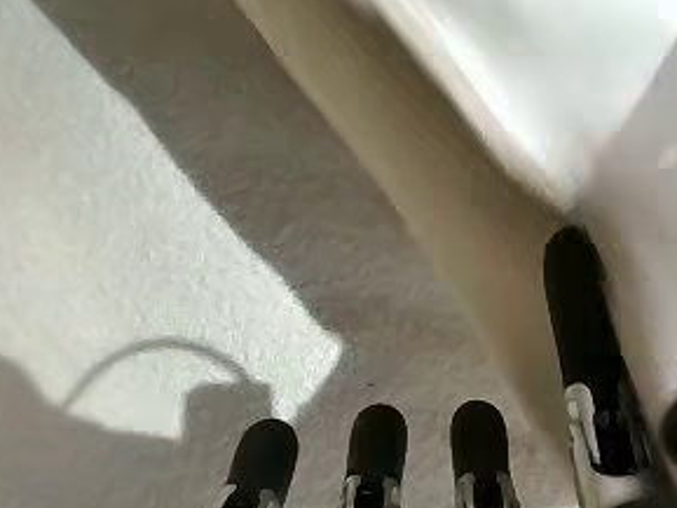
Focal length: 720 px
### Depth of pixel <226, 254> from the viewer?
15.2 in

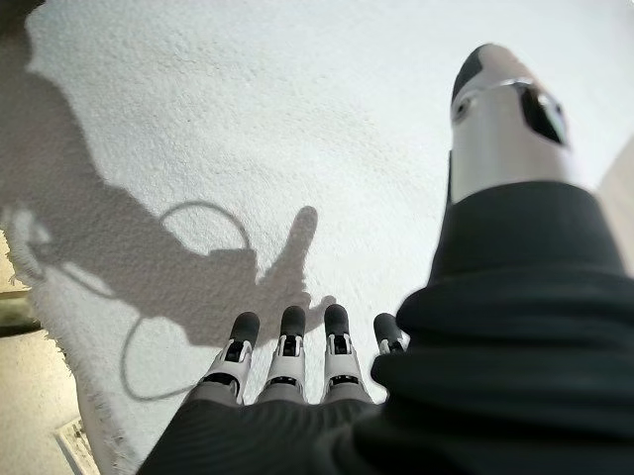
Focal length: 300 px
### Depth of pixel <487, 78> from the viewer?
2.7 in

